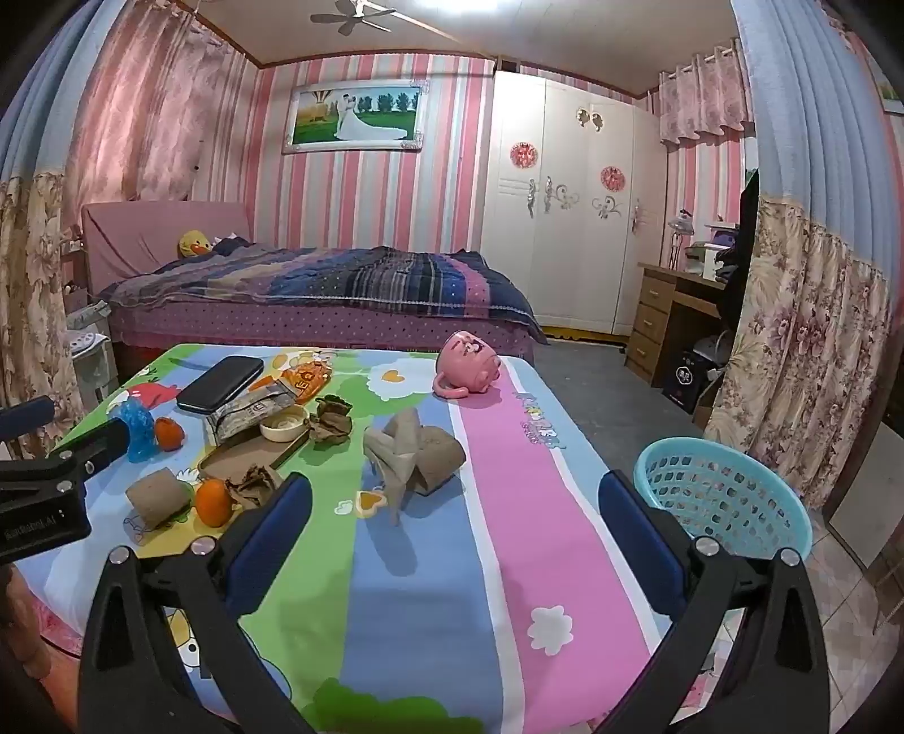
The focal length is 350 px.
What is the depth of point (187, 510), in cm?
22.5
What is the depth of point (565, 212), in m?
2.387
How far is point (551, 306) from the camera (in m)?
2.662
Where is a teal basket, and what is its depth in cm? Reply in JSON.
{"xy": [720, 493], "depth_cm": 36.3}
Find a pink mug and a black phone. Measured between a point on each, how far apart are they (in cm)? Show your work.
Pink mug: at (469, 363), depth ≈ 47.8 cm
Black phone: at (233, 373), depth ≈ 44.6 cm
Difference in the image plane ≈ 35.0 cm
Depth difference = 47.8 - 44.6 = 3.2 cm
Straight-line distance = sqrt(difference in the image plane^2 + depth difference^2) = sqrt(35.0^2 + 3.2^2) = 35.1 cm
